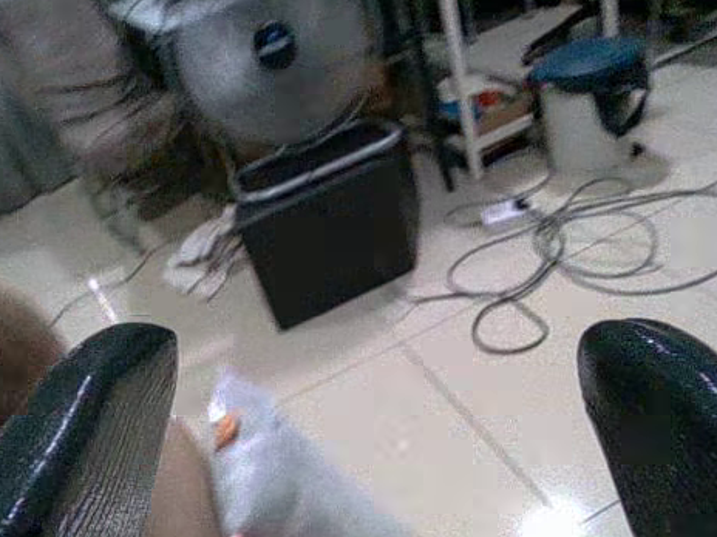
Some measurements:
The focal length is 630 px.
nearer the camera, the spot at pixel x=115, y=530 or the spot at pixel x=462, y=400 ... spot at pixel x=115, y=530
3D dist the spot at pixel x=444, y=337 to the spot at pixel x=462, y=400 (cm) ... 18.7
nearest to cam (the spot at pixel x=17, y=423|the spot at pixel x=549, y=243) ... spot at pixel x=17, y=423
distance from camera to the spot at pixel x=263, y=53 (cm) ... 127.0
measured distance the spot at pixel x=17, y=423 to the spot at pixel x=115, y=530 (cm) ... 1.7
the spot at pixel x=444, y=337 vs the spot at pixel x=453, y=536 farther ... spot at pixel x=444, y=337
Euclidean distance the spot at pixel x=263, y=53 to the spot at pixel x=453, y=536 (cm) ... 95.5
